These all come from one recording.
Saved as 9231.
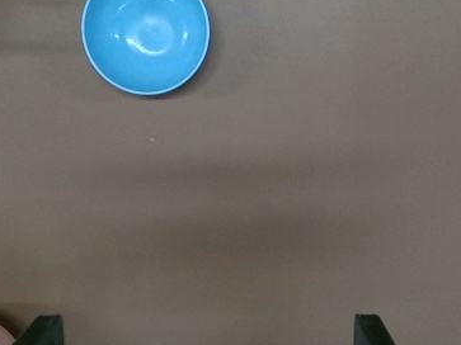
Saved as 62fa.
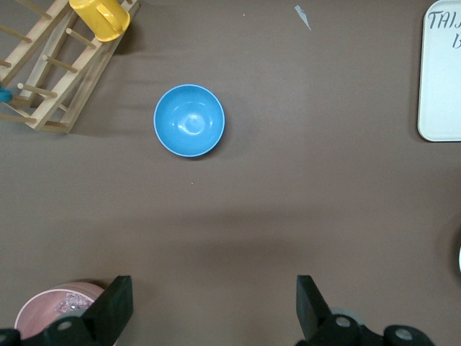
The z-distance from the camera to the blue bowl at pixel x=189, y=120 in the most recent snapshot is 22.0 in.
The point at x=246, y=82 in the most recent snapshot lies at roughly 22.0 in from the camera.
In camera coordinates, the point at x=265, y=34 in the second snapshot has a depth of 21.6 in.
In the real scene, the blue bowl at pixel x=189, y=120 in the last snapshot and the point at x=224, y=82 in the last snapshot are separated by 4.1 in, point to point.
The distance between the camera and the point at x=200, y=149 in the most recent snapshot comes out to 21.5 in.
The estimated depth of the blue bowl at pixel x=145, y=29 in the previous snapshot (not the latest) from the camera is 21.3 in.
